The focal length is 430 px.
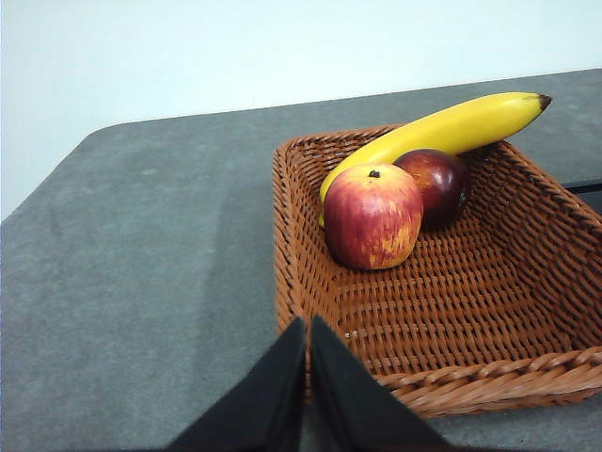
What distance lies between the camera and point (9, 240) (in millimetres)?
407

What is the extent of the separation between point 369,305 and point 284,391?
20.6cm

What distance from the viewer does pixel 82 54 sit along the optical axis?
61.9 centimetres

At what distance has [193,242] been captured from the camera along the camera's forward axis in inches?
14.93

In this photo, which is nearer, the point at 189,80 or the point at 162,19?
the point at 162,19

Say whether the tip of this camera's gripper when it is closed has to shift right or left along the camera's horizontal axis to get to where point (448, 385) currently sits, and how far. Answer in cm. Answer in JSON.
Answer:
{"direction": "right", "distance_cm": 5.6}

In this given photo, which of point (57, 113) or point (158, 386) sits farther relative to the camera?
point (57, 113)

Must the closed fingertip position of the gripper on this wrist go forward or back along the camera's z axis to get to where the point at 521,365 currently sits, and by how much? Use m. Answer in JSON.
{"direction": "forward", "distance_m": 0.054}

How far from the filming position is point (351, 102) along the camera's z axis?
2.245ft

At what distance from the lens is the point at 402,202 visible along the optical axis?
0.906 ft

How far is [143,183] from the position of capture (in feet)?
1.61

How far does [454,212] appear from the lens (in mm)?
330

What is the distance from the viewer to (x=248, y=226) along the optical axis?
0.40 meters

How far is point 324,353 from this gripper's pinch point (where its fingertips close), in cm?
2.6

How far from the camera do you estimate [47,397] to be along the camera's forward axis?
0.25 meters

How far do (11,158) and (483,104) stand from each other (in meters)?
0.70

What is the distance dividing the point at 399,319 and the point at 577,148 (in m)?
0.35

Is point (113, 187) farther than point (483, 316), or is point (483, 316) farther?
point (113, 187)

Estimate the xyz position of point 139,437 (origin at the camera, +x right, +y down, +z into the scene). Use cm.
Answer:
(-8.9, 11.2, 22.8)

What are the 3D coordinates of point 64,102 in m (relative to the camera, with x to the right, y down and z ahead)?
(-0.368, -0.188, 0.649)

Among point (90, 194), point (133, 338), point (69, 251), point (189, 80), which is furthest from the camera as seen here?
point (189, 80)

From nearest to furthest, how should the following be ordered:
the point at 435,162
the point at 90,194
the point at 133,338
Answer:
the point at 133,338 < the point at 435,162 < the point at 90,194

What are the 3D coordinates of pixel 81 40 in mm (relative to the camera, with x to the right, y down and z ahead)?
(-322, -264, 610)

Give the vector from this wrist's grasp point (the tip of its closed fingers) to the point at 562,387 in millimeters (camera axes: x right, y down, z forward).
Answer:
(102, 35, 50)

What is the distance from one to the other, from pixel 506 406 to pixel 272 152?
0.40 metres

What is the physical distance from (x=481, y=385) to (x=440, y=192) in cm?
17.1

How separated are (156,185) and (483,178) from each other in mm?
341
